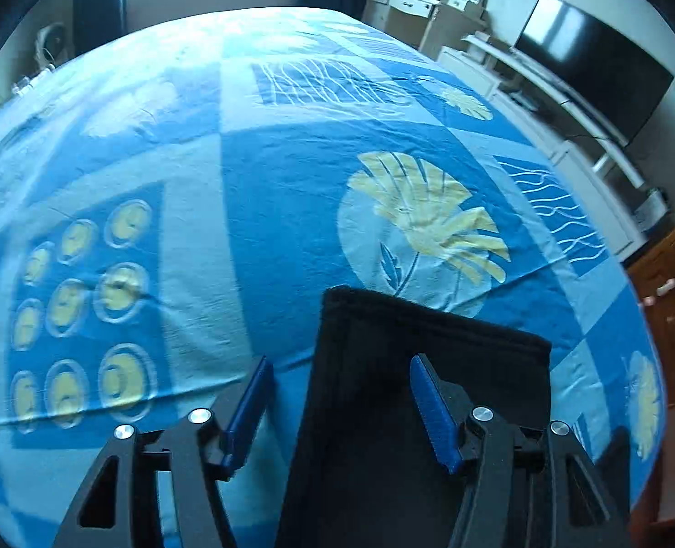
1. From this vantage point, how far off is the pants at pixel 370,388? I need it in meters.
About 0.117 m
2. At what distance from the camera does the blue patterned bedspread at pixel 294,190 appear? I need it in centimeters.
About 17.2 cm
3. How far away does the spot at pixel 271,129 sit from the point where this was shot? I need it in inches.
About 8.1 in
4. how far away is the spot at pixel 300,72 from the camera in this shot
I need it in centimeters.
About 29.1 cm
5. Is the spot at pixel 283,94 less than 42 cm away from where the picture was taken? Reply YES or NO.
YES
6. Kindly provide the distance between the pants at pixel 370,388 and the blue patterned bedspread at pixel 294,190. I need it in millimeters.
About 125 mm
